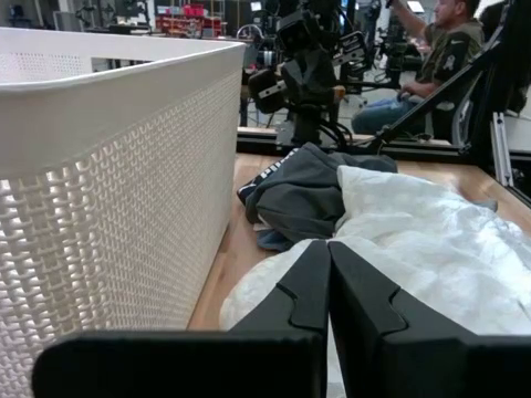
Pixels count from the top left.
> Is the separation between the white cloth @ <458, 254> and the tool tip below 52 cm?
yes
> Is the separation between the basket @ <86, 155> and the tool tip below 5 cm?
no
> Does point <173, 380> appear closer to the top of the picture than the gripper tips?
no
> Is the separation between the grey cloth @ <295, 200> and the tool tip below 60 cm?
yes
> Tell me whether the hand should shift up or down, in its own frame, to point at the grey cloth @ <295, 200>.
down
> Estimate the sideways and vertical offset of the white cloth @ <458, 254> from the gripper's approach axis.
12.3 cm right / 8.4 cm down
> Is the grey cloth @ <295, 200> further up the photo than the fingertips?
yes
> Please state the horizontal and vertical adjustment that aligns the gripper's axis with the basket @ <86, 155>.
8.3 cm left / 2.8 cm up
